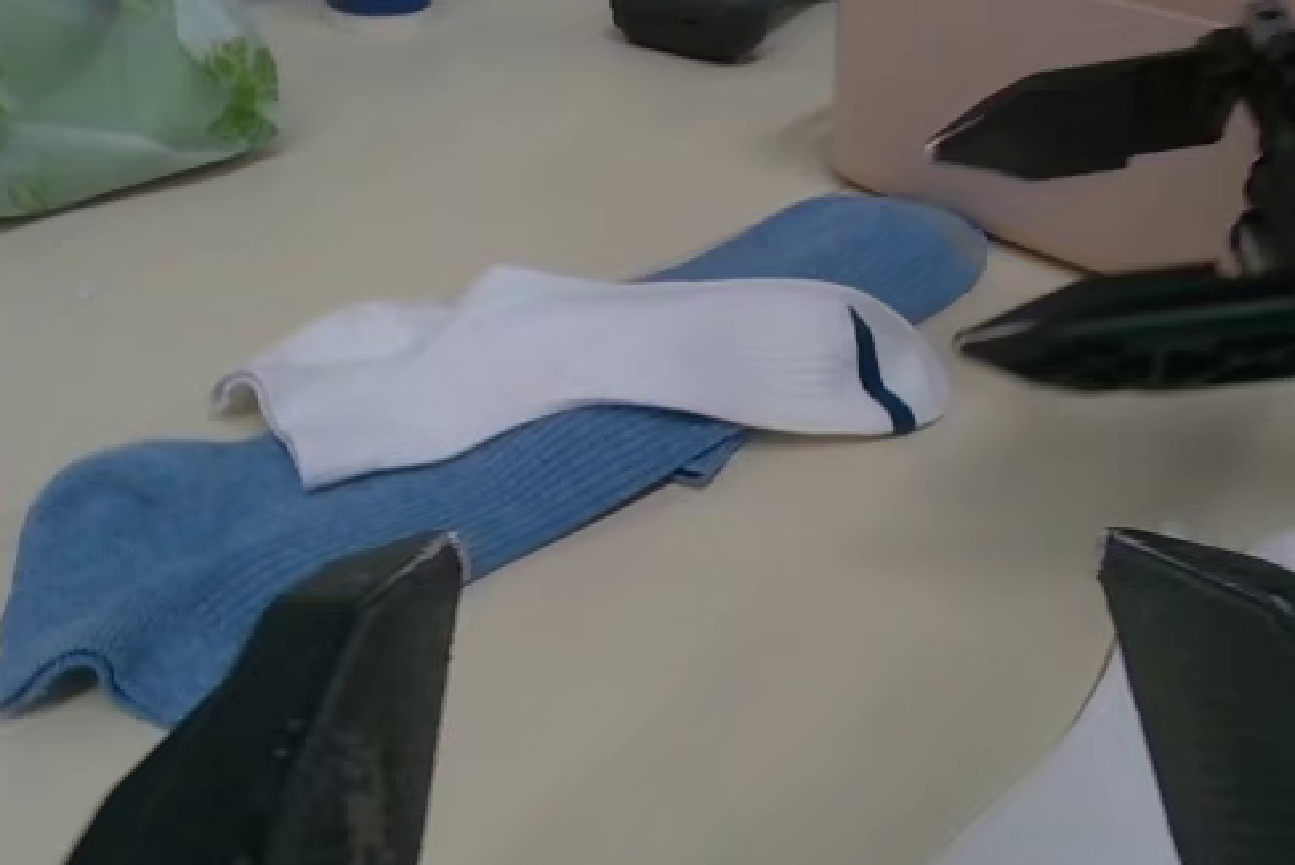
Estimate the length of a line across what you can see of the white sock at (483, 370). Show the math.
Actual size ≈ 21.0 cm
Opposite edges: (216, 395), (915, 332)
Size in the image = √((915 - 216)² + (395 - 332)²) = 702 px
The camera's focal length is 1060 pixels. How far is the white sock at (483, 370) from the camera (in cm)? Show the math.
Depth = focal length · actual size / size in the image = 1060 · 21.0 / 702 = 31.7 cm
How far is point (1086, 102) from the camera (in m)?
0.27
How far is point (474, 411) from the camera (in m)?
0.28
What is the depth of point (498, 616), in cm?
24.3
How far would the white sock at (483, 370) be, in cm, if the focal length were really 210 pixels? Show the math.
Depth = focal length · actual size / size in the image = 210 · 21.0 / 702 = 6.3 cm
